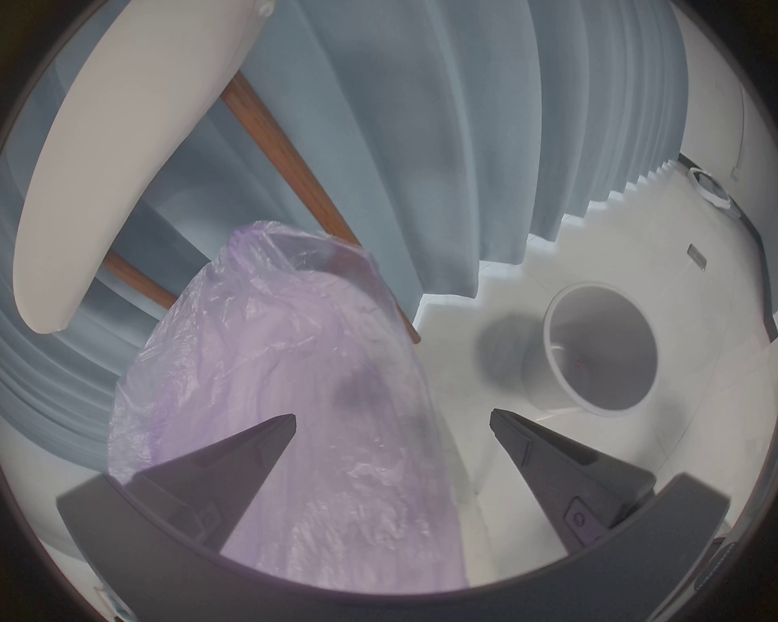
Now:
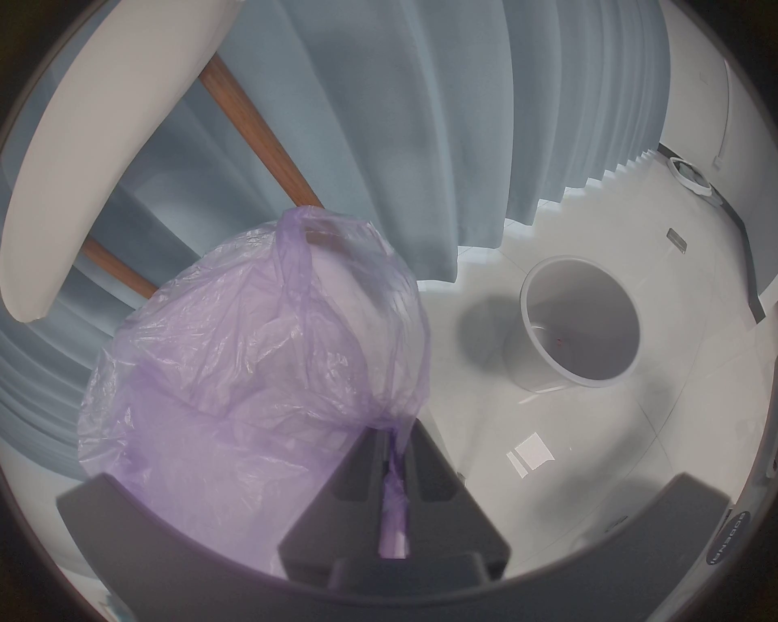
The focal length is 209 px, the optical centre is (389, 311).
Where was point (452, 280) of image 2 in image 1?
[473, 295]
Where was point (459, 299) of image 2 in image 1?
[479, 314]
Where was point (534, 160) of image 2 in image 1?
[558, 176]
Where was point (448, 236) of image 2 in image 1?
[471, 252]
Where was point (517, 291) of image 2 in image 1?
[539, 312]
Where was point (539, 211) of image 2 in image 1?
[562, 226]
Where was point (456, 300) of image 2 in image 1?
[476, 316]
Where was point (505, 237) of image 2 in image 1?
[527, 252]
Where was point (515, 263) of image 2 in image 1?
[537, 280]
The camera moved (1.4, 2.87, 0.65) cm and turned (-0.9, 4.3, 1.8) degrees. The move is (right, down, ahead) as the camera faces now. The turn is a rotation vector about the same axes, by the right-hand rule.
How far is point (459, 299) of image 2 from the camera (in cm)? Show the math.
In image 1: (479, 314)
Lens distortion: small
Without the rotation = (479, 314) rotated by (0.9, -4.3, -1.8) degrees = (461, 308)
Disparity in y = 308 - 299 = 9 px, too small to triangulate
Depth by eye: about 57.9 cm
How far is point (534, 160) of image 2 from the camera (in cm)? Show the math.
In image 1: (558, 176)
Lens distortion: too large to triangulate
Depth by eye: about 39.6 cm
